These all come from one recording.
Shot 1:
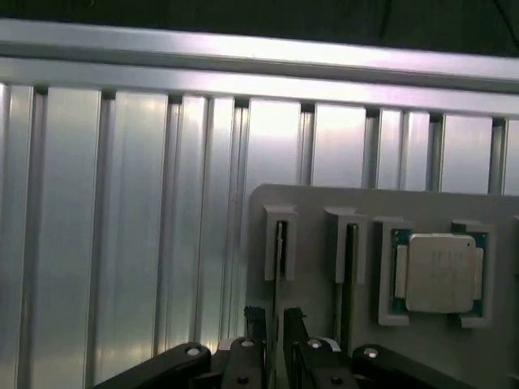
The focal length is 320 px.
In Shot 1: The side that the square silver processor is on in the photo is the right.
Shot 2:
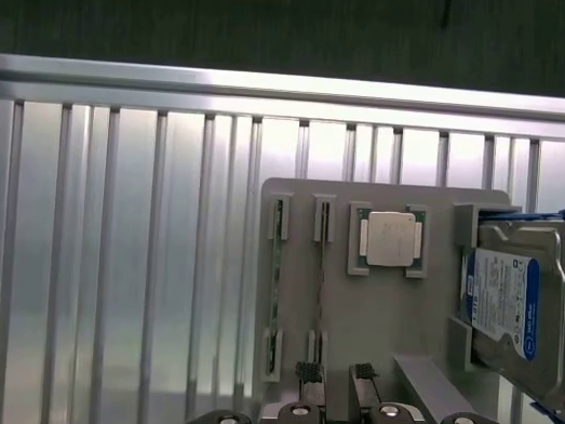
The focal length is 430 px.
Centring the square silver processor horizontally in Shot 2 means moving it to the left.
